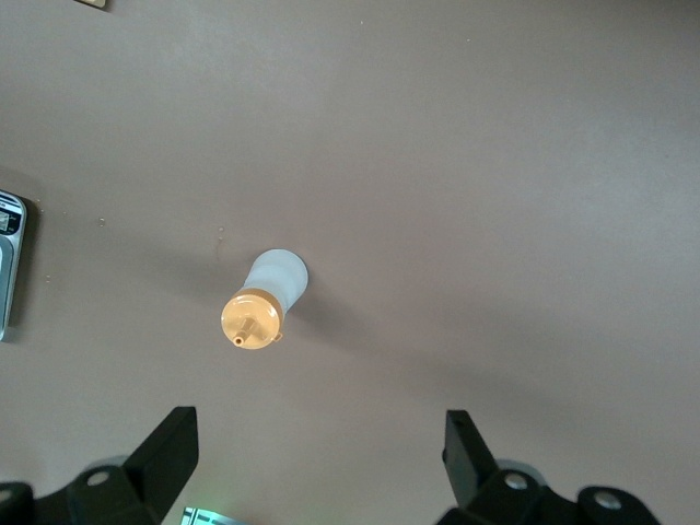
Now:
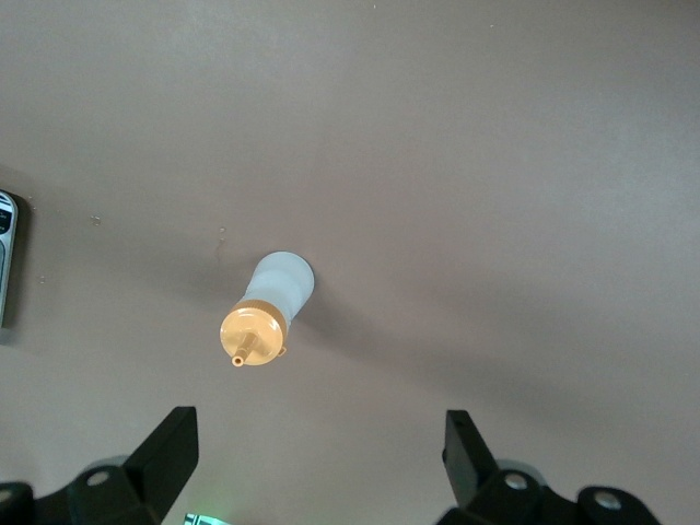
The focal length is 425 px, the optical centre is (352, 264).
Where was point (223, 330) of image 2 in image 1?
[223, 318]
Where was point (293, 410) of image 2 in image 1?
[289, 402]
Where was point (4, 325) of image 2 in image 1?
[10, 324]
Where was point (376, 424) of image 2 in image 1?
[368, 415]
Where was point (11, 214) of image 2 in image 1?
[20, 216]
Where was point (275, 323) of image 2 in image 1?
[272, 309]
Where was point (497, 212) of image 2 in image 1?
[477, 210]
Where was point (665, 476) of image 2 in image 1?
[642, 459]
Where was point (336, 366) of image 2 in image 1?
[329, 359]
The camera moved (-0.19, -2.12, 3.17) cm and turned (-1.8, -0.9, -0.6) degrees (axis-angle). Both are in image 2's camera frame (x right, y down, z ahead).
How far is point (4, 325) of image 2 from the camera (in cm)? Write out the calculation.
Same point in image 1: (10, 324)
Lens distortion: small
Without the rotation = (10, 324) rotated by (1.8, 0.9, 0.6) degrees = (22, 306)
Parallax in y = 306 - 325 = -19 px
Pixels from centre = 306 - 264 = 42 px
Depth = (focal length × move down - pixels from centre × move ahead) / parallax = (425 × (-2.12) - 42 × 3.17) / (-19) = (-901 - 133.14) / (-19) = -1034.14 / (-19) = 54.4 cm
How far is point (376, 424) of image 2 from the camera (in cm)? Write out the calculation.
Same point in image 1: (368, 415)
Lens distortion: small
Without the rotation = (368, 415) rotated by (1.8, 0.9, 0.6) degrees = (373, 400)
Parallax in y = 400 - 424 = -24 px
Pixels from centre = 400 - 264 = 136 px
Depth = (focal length × move down - pixels from centre × move ahead) / parallax = (425 × (-2.12) - 136 × 3.17) / (-24) = (-901 - 431.12) / (-24) = -1332.12 / (-24) = 55.5 cm
